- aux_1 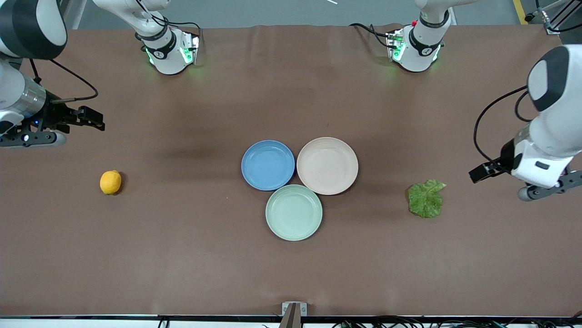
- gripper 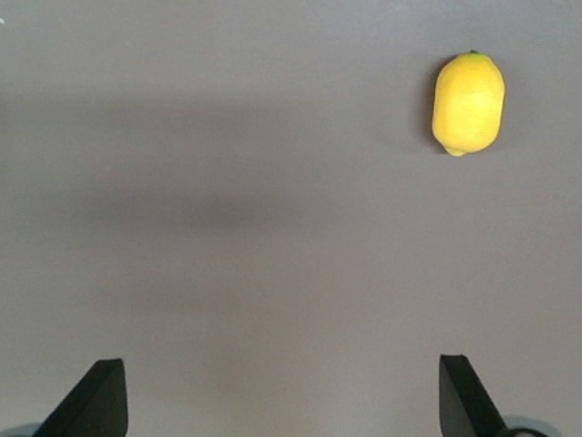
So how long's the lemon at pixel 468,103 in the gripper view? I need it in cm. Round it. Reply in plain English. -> Roughly 9 cm.
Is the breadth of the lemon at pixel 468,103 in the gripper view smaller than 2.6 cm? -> no
